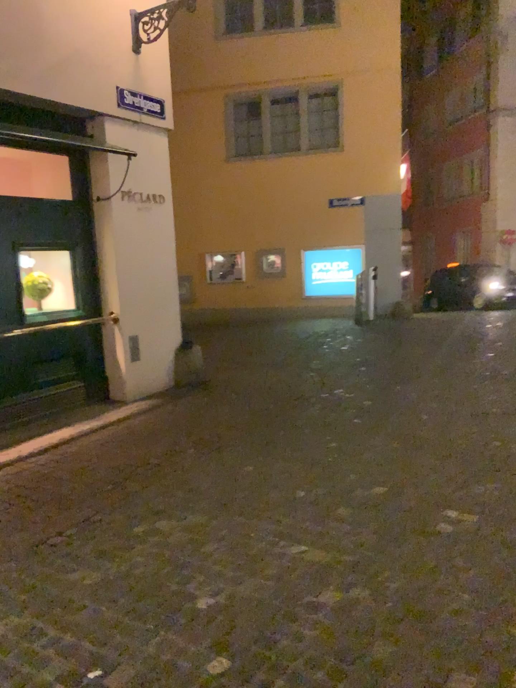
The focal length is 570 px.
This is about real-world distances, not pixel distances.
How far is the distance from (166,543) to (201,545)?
206mm

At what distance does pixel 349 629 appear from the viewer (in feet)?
7.64

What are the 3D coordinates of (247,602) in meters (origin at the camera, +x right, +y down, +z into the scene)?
(-0.04, 1.18, 2.55)

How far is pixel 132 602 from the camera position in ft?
8.56

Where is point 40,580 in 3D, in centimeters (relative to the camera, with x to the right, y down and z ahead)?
(-108, 122, 287)

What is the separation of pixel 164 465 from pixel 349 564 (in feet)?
6.43

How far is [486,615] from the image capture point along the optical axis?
93.4 inches

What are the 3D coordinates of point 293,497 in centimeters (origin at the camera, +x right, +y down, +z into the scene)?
(23, 102, 363)

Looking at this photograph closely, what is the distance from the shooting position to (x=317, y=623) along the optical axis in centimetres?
237

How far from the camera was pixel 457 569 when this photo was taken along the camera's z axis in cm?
270

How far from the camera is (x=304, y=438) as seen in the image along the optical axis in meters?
4.78

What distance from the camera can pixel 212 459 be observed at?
4.43m

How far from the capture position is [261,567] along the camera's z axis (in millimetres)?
2822

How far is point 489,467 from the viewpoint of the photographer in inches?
152

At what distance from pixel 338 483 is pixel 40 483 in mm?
2133
